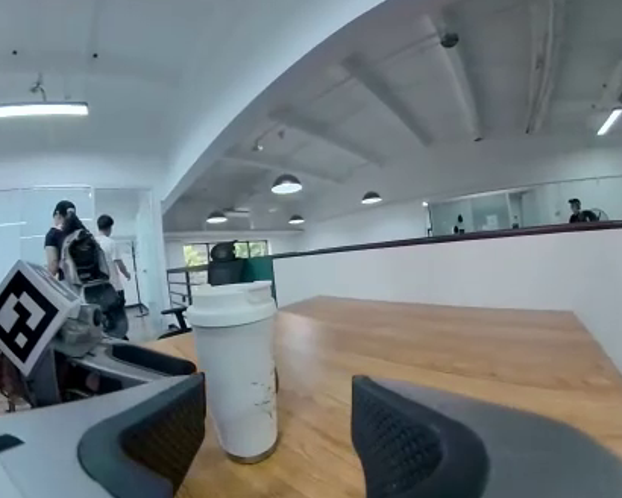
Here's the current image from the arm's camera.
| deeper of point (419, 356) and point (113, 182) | point (113, 182) |
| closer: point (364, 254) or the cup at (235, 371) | cup at (235, 371) |
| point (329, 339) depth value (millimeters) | 565 |
